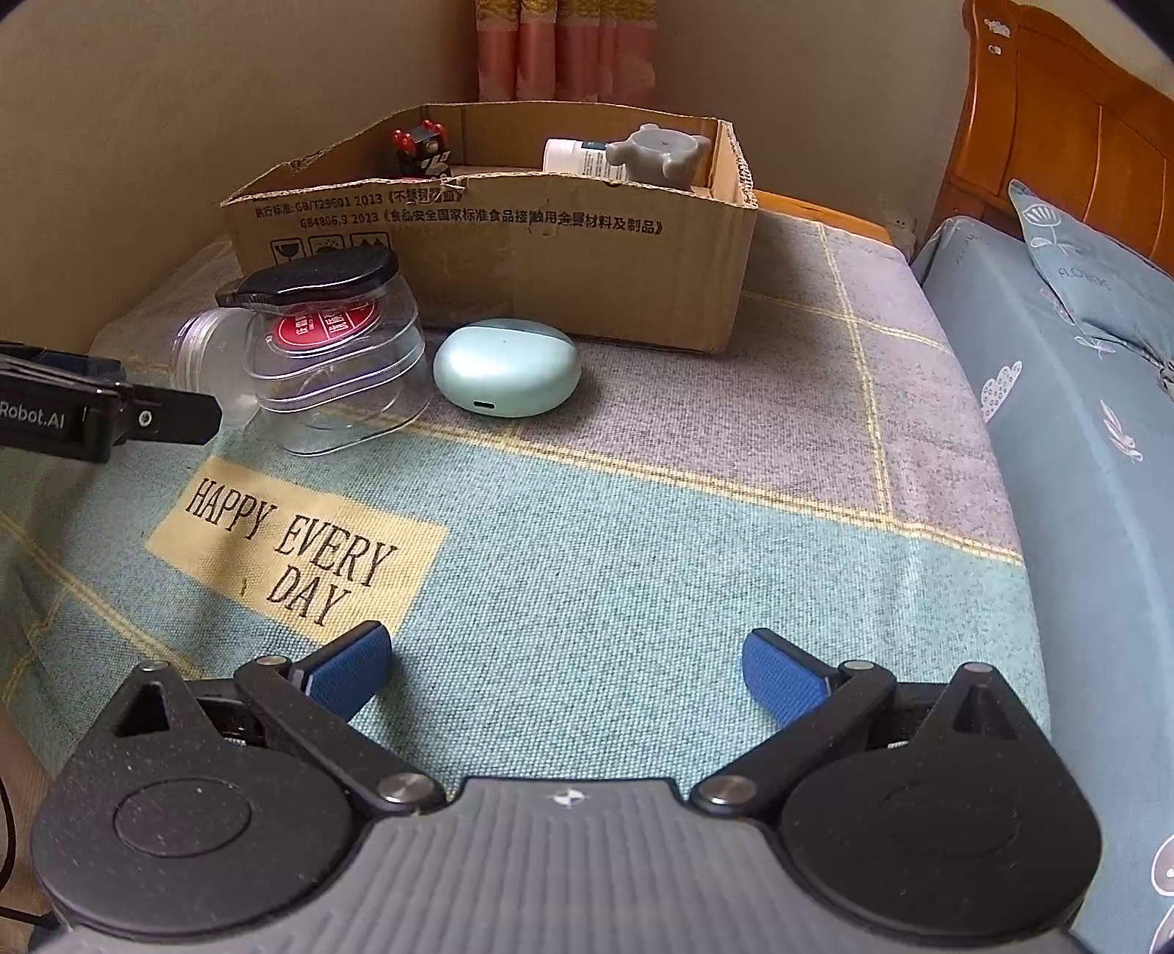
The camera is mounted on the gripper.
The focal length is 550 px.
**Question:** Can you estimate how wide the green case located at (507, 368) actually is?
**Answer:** 59 mm

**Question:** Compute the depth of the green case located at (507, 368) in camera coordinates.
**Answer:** Roughly 203 mm.

